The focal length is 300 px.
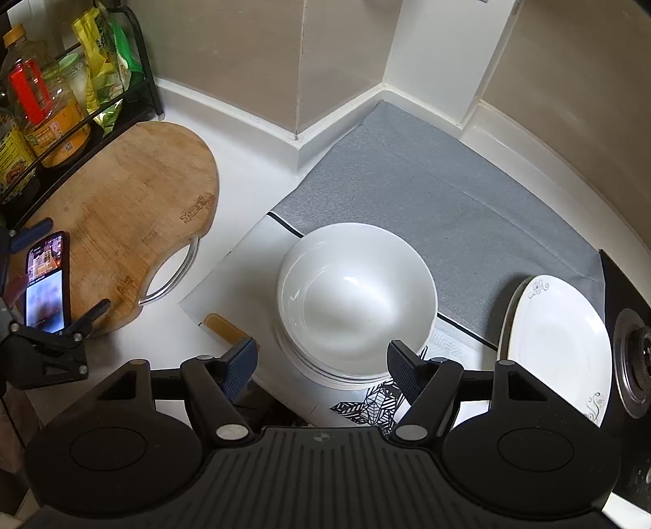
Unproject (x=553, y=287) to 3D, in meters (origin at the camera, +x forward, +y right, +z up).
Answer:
(0.307, 0.299, -0.019)

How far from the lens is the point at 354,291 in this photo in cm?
28.8

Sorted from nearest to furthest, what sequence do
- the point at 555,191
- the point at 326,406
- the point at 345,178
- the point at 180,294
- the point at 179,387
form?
the point at 179,387
the point at 326,406
the point at 180,294
the point at 345,178
the point at 555,191

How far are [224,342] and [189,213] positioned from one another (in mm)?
153

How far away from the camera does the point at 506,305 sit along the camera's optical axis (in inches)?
12.77

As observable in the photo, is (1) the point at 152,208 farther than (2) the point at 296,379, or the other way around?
(1) the point at 152,208

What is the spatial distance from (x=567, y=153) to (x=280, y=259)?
0.570 metres

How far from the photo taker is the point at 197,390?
2.90 inches

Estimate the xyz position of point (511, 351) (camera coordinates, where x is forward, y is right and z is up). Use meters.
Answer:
(0.258, 0.193, -0.080)

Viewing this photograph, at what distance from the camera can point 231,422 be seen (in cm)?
6.0

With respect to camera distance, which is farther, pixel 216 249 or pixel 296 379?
pixel 216 249

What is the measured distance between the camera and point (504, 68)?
38.1cm

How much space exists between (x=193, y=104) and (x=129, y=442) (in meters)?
0.472

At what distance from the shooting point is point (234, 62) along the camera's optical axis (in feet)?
0.964

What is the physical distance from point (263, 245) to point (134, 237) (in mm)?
154

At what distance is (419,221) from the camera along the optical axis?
1.202 ft

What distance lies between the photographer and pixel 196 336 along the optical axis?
0.283 meters
